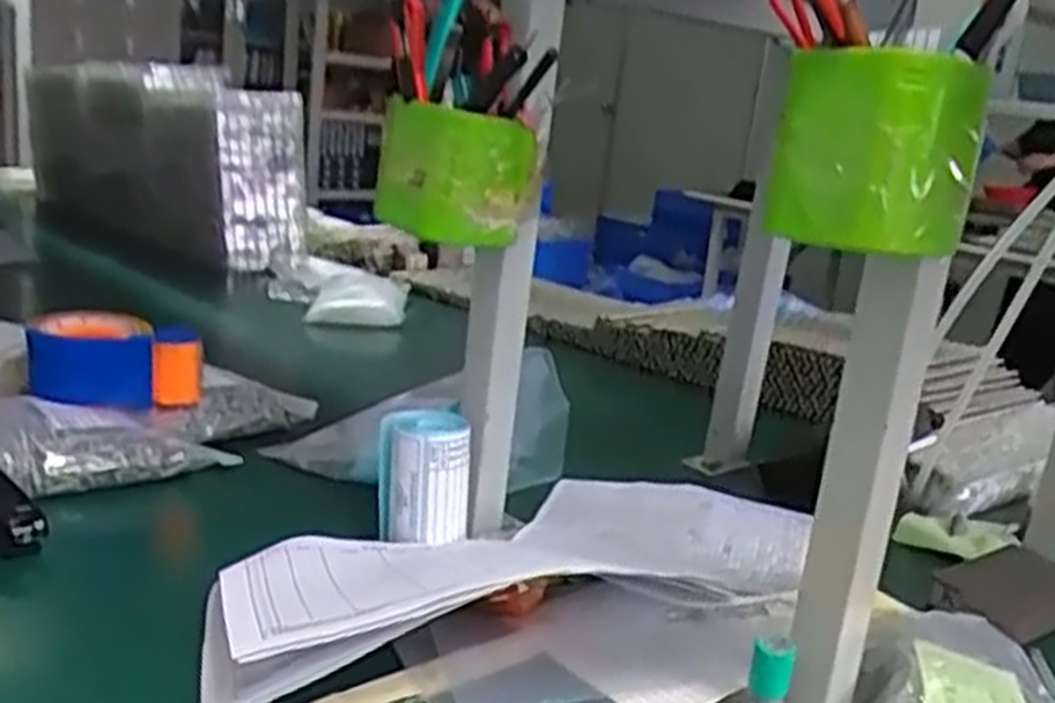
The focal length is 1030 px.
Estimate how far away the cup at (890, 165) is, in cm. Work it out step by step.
Opposite edges: (771, 154), (979, 154)
Actual size ≈ 9.2 cm
Size in pixels = 979 - 771 = 208 px
Depth = focal length × actual size / size in pixels = 1030 × 9.2 / 208 = 45.6 cm
